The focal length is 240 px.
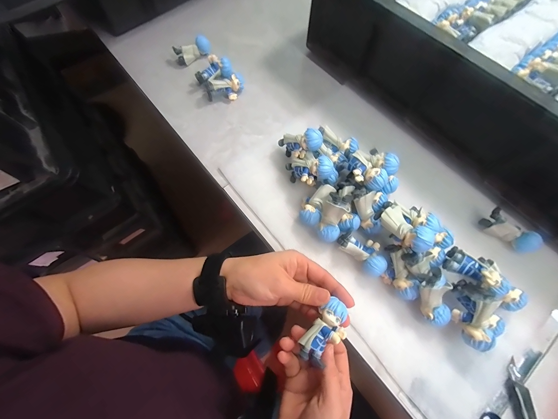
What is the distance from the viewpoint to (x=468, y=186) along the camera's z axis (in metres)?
0.338

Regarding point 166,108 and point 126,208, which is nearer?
point 166,108

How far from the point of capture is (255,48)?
1.452ft

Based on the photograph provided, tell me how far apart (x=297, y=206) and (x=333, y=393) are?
208 mm

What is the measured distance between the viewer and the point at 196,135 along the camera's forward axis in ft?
1.236

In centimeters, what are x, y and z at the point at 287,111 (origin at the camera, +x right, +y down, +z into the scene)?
(1.4, -16.0, 39.8)

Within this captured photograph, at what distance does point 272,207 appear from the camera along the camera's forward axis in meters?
0.329

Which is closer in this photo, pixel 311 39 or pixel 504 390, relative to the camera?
pixel 504 390

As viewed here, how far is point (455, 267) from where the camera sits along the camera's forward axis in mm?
271

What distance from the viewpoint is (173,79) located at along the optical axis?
42.2 cm

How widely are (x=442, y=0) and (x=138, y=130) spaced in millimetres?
1397

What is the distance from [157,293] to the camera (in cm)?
25.3

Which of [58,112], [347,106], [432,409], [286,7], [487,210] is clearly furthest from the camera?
[58,112]

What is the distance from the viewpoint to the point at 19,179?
37.9 cm

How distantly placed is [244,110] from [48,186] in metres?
0.347

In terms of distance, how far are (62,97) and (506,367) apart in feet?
3.012

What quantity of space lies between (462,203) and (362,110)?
199 mm

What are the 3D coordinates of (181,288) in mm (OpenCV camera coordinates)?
(-103, 83, 254)

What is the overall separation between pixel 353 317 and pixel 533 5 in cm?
51.8

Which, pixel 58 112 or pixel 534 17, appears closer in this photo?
pixel 534 17

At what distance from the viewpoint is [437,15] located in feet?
1.155

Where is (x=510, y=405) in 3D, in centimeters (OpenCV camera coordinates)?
(24.3, 20.5, 25.3)

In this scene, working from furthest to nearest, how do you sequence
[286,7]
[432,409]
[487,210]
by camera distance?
[286,7] > [487,210] > [432,409]
